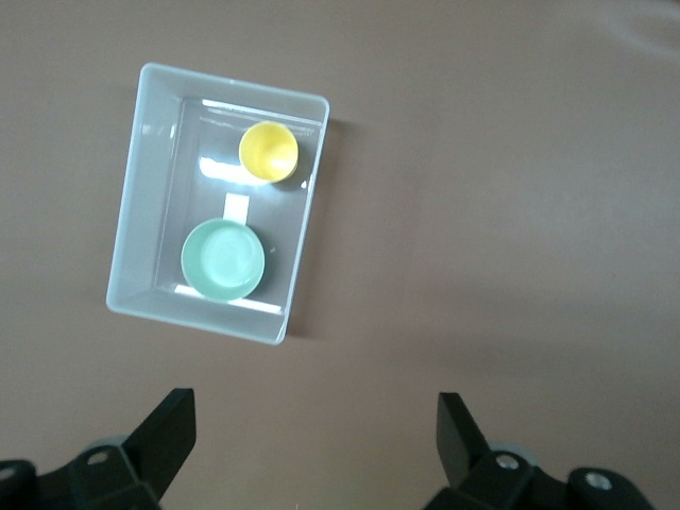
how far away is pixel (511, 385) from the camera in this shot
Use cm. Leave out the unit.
64.2
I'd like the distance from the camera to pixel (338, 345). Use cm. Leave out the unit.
64.1
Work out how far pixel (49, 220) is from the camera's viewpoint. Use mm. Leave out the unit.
629
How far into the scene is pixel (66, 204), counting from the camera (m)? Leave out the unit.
0.626
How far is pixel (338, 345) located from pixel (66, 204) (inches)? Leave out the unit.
18.5
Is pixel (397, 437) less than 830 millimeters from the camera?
yes
